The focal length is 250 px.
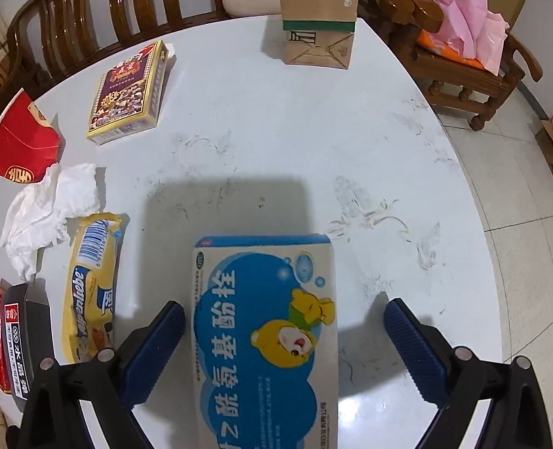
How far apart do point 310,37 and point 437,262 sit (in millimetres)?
181

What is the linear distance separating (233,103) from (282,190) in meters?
0.083

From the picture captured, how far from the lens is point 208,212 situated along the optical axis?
5.21 inches

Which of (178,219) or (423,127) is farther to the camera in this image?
(423,127)

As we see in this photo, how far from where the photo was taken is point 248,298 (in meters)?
0.093

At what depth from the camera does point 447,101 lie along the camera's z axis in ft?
2.310

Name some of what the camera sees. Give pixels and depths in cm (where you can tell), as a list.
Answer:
- printed card box (129, 92): 14.5 cm
- brown carton (319, 27): 13.8 cm
- yellow wrapper (92, 282): 9.7 cm
- red cup (24, 144)
- tissue (48, 213)

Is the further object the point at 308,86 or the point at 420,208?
the point at 308,86

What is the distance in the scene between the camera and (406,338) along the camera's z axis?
8.1cm

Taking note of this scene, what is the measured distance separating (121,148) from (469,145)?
118.9cm

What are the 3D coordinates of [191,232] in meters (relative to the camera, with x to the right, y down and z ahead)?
(-0.045, 0.004, 0.128)

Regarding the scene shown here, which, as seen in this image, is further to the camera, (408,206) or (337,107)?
(337,107)

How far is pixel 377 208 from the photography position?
12.9cm

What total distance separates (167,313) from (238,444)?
6.4 centimetres

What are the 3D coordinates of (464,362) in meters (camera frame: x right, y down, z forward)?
(0.060, 0.044, 0.053)

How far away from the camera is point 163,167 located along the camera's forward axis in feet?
0.478

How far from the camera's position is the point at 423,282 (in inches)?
4.45

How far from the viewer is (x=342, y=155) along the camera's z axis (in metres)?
0.143
